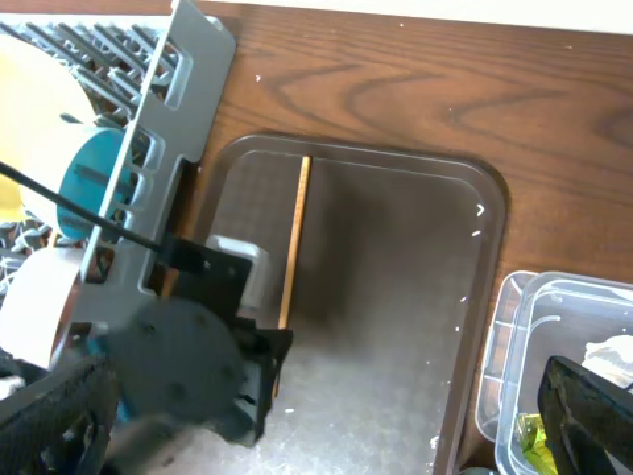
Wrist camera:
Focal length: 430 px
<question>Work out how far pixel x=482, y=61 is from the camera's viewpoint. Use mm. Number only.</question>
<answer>418</answer>
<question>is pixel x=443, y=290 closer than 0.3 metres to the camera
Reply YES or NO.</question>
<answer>NO</answer>
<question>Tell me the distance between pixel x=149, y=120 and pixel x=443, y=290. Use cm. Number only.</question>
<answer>32.0</answer>
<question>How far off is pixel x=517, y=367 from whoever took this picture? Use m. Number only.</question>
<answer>0.344</answer>
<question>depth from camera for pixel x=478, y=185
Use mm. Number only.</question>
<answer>389</answer>
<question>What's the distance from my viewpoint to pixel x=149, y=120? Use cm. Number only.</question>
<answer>41.5</answer>
